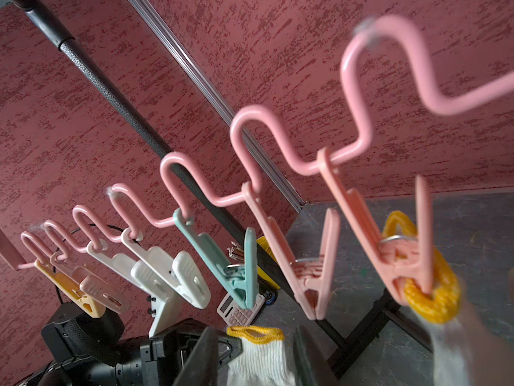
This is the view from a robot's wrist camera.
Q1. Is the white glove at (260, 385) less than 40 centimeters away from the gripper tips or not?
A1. yes

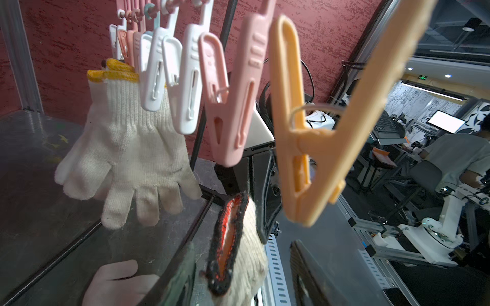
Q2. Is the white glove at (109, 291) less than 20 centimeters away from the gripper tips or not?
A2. no

